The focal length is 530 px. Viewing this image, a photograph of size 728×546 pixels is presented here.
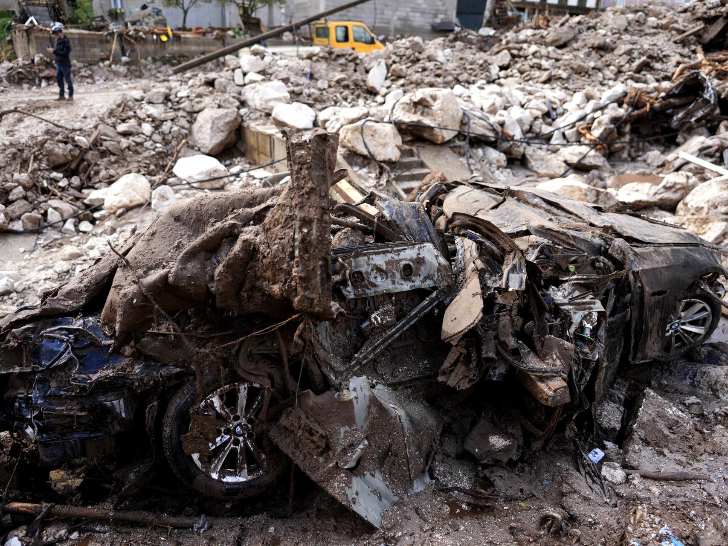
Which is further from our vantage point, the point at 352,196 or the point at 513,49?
the point at 513,49

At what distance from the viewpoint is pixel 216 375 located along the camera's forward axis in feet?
12.2

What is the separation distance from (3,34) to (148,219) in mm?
9598

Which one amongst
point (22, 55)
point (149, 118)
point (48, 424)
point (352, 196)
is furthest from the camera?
point (22, 55)

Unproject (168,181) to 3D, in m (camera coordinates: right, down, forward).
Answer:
(-3.66, -1.71, 9.82)

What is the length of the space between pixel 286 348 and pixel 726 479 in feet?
12.5

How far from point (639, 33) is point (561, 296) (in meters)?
16.4

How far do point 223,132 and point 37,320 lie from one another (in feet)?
26.2

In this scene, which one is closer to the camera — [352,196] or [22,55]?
[352,196]

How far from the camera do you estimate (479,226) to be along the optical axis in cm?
489

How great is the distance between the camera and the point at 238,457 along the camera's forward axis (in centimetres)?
377

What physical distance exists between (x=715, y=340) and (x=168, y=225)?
249 inches

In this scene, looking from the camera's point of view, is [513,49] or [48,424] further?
[513,49]

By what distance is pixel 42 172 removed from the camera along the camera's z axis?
934 cm

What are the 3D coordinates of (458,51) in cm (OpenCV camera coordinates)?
(296, -696, 1655)

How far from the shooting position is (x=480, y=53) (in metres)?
16.4

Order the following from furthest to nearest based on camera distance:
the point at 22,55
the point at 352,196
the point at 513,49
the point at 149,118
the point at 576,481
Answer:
1. the point at 513,49
2. the point at 22,55
3. the point at 149,118
4. the point at 352,196
5. the point at 576,481

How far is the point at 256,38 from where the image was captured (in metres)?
14.7

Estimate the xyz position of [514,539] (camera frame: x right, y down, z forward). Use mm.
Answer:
(1075, 1900, 3750)

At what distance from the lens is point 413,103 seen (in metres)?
10.8

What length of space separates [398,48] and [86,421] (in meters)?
13.5

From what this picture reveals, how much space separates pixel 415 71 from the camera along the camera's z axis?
1391 centimetres

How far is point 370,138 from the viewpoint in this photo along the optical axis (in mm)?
9907
